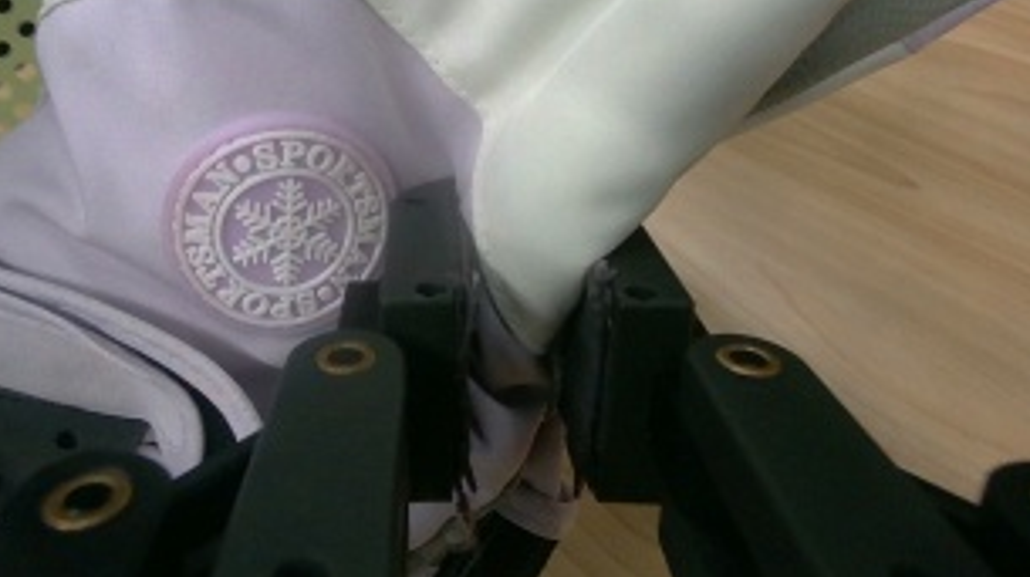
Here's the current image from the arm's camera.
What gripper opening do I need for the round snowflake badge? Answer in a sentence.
The round snowflake badge has a width of 2.5 cm.
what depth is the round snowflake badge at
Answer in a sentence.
The round snowflake badge sits 8.6 cm from the camera.
